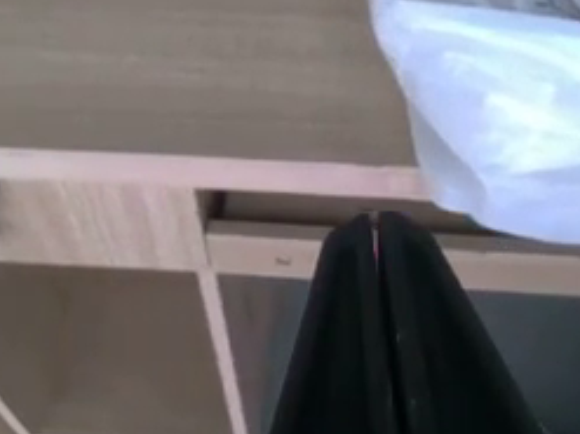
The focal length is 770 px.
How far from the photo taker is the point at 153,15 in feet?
1.807

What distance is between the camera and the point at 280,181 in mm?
477

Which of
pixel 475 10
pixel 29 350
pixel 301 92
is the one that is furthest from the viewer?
pixel 29 350

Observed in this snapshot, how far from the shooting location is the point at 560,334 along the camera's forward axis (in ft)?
3.823

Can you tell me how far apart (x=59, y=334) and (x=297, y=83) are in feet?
2.126

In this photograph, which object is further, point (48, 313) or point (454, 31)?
point (48, 313)

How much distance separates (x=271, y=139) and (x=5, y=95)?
173 mm

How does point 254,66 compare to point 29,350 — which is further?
point 29,350

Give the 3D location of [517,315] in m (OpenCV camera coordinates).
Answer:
(0.345, 0.152, 1.184)

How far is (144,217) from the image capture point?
54.2 centimetres

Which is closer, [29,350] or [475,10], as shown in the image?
[475,10]

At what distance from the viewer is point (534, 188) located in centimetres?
39.8

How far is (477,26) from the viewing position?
392 millimetres

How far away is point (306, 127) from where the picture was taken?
19.04 inches

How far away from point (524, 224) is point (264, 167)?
154mm

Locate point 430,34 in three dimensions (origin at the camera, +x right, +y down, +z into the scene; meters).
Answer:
(0.071, -0.093, 0.407)

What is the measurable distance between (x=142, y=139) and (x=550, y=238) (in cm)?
24.4

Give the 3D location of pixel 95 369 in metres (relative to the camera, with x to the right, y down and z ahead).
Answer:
(-0.259, 0.203, 1.023)

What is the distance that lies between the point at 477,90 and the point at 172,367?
729 mm

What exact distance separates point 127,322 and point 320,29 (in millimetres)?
641

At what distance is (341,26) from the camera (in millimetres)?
543

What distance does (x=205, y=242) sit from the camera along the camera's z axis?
0.562m

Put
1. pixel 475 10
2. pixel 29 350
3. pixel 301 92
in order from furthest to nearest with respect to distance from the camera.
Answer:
1. pixel 29 350
2. pixel 301 92
3. pixel 475 10
